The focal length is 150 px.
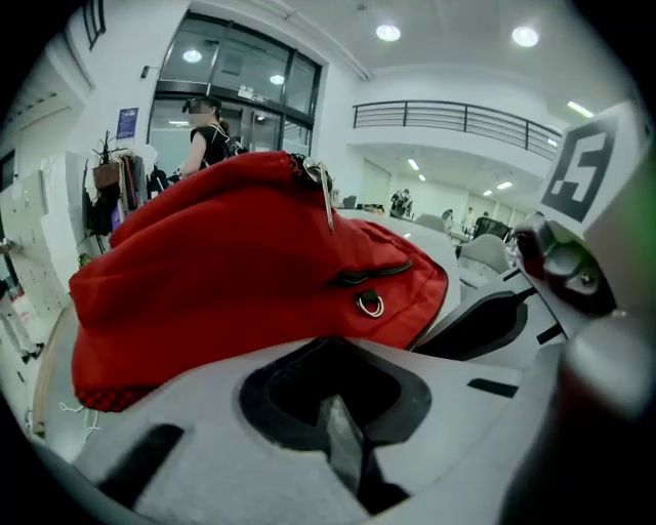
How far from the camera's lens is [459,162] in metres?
2.996

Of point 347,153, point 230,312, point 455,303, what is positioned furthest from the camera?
point 347,153

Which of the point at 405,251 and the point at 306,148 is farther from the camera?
the point at 306,148

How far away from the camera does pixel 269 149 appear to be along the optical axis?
9.132 ft

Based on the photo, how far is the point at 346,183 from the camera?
4.684 m

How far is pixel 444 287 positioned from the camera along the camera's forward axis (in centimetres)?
19.8

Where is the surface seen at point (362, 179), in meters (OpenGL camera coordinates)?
(1.256, 3.074, -5.320)

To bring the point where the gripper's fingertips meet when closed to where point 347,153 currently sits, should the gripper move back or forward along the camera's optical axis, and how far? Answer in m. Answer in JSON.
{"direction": "forward", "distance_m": 4.049}

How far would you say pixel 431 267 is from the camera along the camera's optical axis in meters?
0.251

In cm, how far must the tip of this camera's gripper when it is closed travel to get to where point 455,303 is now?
23.4

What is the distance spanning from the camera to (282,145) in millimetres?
2942

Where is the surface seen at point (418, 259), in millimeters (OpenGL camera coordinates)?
(163, 4, -259)

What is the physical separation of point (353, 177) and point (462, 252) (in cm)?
465.6

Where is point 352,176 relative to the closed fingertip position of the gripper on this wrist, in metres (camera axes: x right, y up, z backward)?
(0.776, 2.911, -4.662)

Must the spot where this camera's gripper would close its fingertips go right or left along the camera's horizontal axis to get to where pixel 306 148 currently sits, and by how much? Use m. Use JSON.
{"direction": "left", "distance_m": 0.574}

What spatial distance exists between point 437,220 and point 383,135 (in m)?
3.663

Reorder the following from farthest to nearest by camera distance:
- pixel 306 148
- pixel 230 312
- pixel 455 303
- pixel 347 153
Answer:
pixel 347 153, pixel 306 148, pixel 455 303, pixel 230 312

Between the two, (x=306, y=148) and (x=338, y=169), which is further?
(x=338, y=169)

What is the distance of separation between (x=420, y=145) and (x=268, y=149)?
11.680 feet

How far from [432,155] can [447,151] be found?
0.650 metres

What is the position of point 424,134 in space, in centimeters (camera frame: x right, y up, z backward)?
(232.0, 308.0, -274.8)

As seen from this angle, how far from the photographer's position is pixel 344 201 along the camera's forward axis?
12.027 feet

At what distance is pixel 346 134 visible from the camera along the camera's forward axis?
3806 millimetres

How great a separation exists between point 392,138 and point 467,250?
12.490 feet

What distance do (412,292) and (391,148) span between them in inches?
199.14

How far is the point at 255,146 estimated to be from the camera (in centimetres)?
254.6
